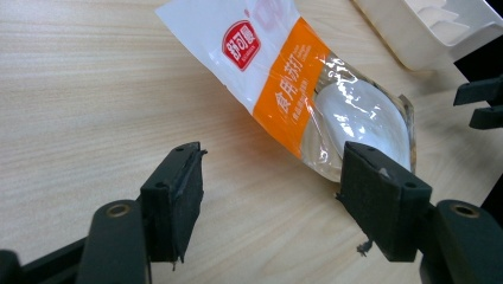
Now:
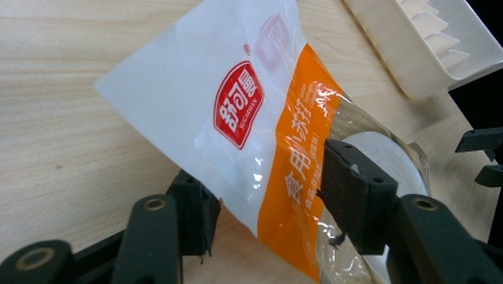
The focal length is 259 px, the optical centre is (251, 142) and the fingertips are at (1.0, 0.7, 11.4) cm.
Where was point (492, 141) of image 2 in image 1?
[489, 92]
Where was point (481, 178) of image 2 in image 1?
[474, 122]
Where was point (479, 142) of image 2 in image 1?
[475, 94]
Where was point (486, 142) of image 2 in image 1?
[483, 93]
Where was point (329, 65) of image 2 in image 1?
[325, 38]
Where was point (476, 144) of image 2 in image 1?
[472, 96]
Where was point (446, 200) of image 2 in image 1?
[444, 153]
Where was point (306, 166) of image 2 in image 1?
[294, 92]
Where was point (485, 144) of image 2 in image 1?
[482, 96]
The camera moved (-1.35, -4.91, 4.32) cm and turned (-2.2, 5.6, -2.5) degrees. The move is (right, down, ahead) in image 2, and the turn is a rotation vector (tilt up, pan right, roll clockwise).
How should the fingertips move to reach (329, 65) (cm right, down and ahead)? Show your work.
In image 1: (325, 38)
Lens distortion: small
With the camera's turn undone = (325, 38) rotated by (2.2, -5.6, 2.5) degrees = (304, 32)
Disparity in y = 32 - 65 = -33 px
Pixels from centre = 32 - 142 = -110 px
Depth = (focal length × move down - pixels from centre × move ahead) / disparity = (259 × (-4.91) - (-110) × 4.32) / (-33) = (-1271.69 - (-475.2)) / (-33) = -796.49 / (-33) = 24.1 cm
Right of the camera = (x - centre x) × depth / focal length = (329 - 251) × 24.1 / 259 = 7.3 cm
Down from the camera = (y - centre y) × depth / focal length = (65 - 142) × 24.1 / 259 = -7.2 cm
Offset = (right, down, depth) - fingertips = (7.3, -7.2, 24.1) - (1.0, 0.7, 11.4) = (6.3, -7.9, 12.7) cm
Between the fingers? no
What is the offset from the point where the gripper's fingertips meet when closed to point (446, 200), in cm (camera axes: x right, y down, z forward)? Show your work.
In image 1: (444, 153)
Lens distortion: small
With the camera's turn undone = (444, 153) rotated by (2.2, -5.6, 2.5) degrees = (407, 150)
Disparity in y = 150 - 200 = -50 px
Pixels from centre = 150 - 142 = 8 px
Depth = (focal length × move down - pixels from centre × move ahead) / disparity = (259 × (-4.91) - 8 × 4.32) / (-50) = (-1271.69 - 34.56) / (-50) = -1306.25 / (-50) = 26.1 cm
Right of the camera ≈ 20.0 cm
Down from the camera ≈ 6.0 cm
Offset = (right, down, depth) - fingertips = (20.0, 6.0, 26.1) - (1.0, 0.7, 11.4) = (19.0, 5.3, 14.7) cm
Between the fingers? no
